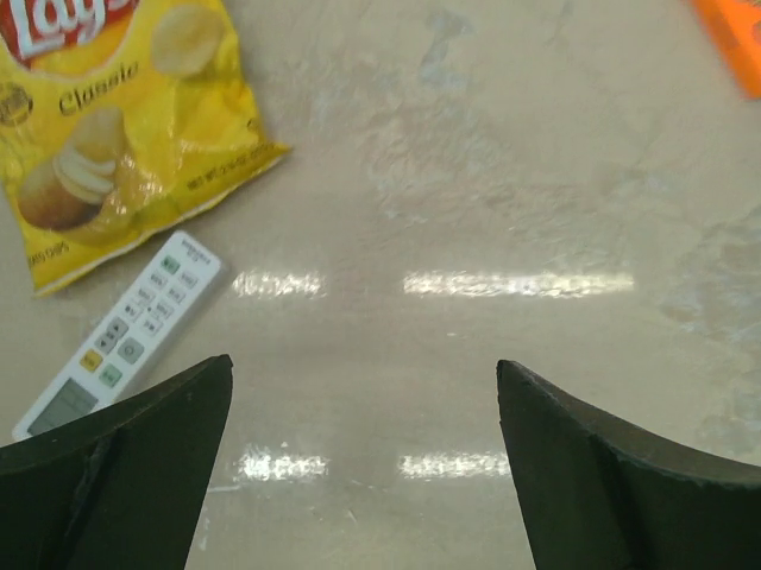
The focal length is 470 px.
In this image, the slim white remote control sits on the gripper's left.
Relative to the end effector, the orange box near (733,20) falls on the right.
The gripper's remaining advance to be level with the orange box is 9.4 in.
